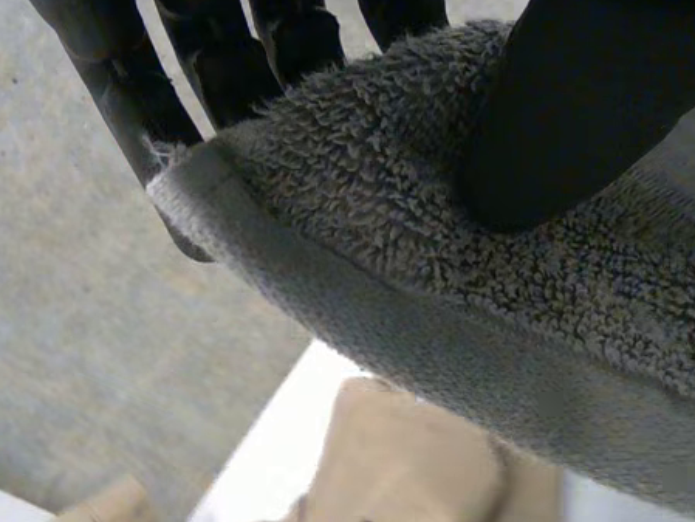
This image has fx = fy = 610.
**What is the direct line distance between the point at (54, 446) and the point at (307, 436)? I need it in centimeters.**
26

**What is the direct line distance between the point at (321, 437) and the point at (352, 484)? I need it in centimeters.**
15

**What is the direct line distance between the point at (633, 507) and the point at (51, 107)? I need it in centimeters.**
55

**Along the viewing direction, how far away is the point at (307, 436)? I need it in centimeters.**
53

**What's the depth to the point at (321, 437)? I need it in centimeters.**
51

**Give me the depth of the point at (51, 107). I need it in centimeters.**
56

